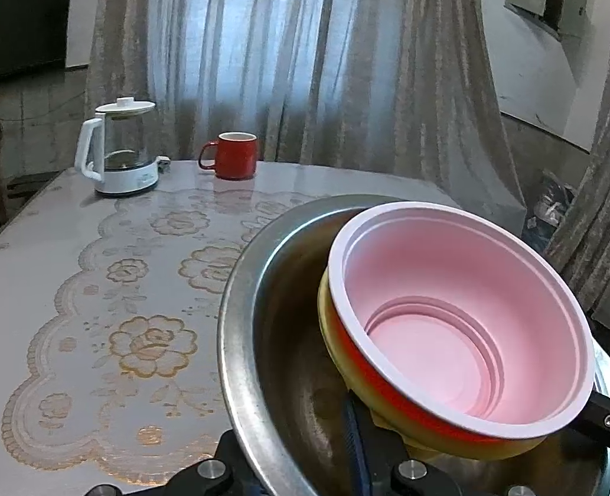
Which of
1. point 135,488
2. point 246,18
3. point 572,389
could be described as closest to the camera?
point 572,389

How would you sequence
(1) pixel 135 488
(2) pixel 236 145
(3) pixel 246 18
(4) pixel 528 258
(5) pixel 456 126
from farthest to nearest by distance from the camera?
(5) pixel 456 126
(3) pixel 246 18
(2) pixel 236 145
(1) pixel 135 488
(4) pixel 528 258

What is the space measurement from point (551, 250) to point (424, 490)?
268.5cm

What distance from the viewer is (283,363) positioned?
12.0 centimetres

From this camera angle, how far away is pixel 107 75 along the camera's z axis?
1.515 metres

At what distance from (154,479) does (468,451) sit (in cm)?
22.5

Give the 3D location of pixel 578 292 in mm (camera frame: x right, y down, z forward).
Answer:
(1855, 227, 1938)

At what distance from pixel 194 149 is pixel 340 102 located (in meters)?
0.789

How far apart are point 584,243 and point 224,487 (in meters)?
2.618

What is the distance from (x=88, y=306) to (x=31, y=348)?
0.086 metres

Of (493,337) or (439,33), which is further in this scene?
(439,33)

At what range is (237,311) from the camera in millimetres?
103

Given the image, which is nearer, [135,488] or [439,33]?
[135,488]

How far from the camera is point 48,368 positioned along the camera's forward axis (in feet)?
0.879

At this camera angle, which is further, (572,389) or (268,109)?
(268,109)

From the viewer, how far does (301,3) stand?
150.9 centimetres

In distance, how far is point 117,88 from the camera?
157.0 centimetres

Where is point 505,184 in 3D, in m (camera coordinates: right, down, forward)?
(1.179, -0.413, 1.906)

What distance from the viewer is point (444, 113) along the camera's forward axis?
1700 mm

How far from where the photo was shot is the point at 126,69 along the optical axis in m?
1.531

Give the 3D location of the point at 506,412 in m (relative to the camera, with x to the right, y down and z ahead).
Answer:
(0.082, 0.064, 0.119)

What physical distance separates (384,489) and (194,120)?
1.897m

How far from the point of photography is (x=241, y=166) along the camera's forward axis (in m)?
0.729
